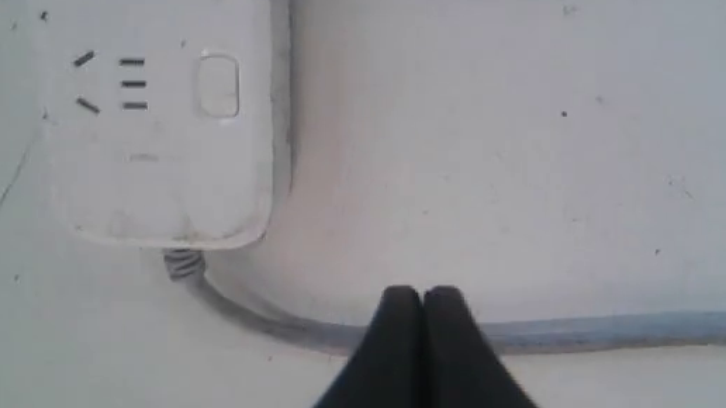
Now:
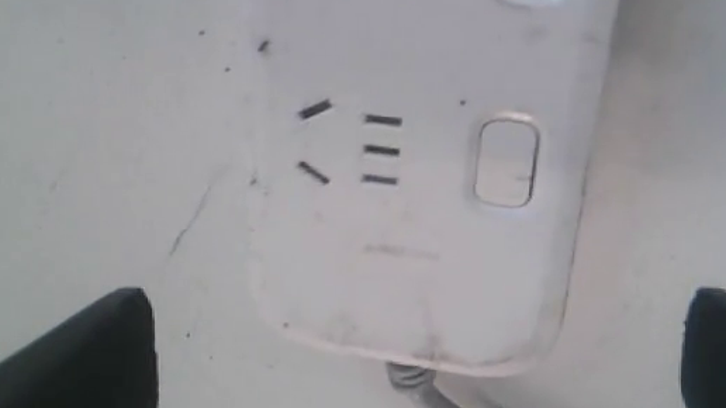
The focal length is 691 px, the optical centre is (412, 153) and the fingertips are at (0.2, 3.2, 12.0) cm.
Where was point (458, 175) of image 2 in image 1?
[188, 96]
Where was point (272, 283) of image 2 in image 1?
[65, 195]
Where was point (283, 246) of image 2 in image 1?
[71, 165]
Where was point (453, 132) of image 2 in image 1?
[180, 66]
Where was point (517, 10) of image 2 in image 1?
out of view
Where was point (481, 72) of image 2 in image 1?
[192, 22]
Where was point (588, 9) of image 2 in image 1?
out of view
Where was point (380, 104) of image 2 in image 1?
[128, 48]
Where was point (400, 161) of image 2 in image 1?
[147, 90]
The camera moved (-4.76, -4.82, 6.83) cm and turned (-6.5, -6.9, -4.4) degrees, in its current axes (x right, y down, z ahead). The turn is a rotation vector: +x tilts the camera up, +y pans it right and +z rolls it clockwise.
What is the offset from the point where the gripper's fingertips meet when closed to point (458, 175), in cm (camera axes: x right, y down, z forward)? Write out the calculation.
Match in image 1: (188, 96)
Lens distortion: small
With the camera's turn undone = (188, 96) rotated by (6.5, 6.9, 4.4) degrees = (282, 5)
Shift in x = 282 − 458 = -176 px
Pixels from centre = 282 − 412 = -130 px
Depth = (focal length × move right − pixels from centre × move ahead) ÷ shift = (691 × (-4.76) − (-130) × 6.83) ÷ (-176) = (-3289.16 − (-887.9)) ÷ (-176) = -2401.26 ÷ (-176) = 13.6 cm
Right of the camera = (x − centre x) × depth ÷ focal length = (458 − 412) × 13.6 ÷ 691 = 0.9 cm
Down from the camera = (y − centre y) × depth ÷ focal length = (175 − 153) × 13.6 ÷ 691 = 0.4 cm
Offset = (right, down, depth) − fingertips = (0.9, 0.4, 13.6) − (0.2, 3.2, 12.0) = (0.7, -2.8, 1.6) cm
If I closed now, would that point be between the fingertips? no
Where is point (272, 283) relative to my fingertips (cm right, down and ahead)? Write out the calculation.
Match in image 1: (65, 195)
Lens distortion: small
With the camera's turn undone = (65, 195) rotated by (6.5, 6.9, 4.4) degrees = (164, 94)
Shift in y = 94 − 283 = -189 px
Pixels from centre = 94 − 153 = -59 px
Depth = (focal length × move down − pixels from centre × move ahead) ÷ shift = (691 × (-4.82) − (-59) × 6.83) ÷ (-189) = (-3330.62 − (-402.97)) ÷ (-189) = -2927.65 ÷ (-189) = 15.5 cm
Right of the camera = (x − centre x) × depth ÷ focal length = (272 − 412) × 15.5 ÷ 691 = -3.1 cm
Down from the camera = (y − centre y) × depth ÷ focal length = (283 − 153) × 15.5 ÷ 691 = 2.9 cm
Offset = (right, down, depth) − fingertips = (-3.1, 2.9, 15.5) − (0.2, 3.2, 12.0) = (-3.3, -0.3, 3.5) cm
If I closed now, would that point be between the fingertips? no
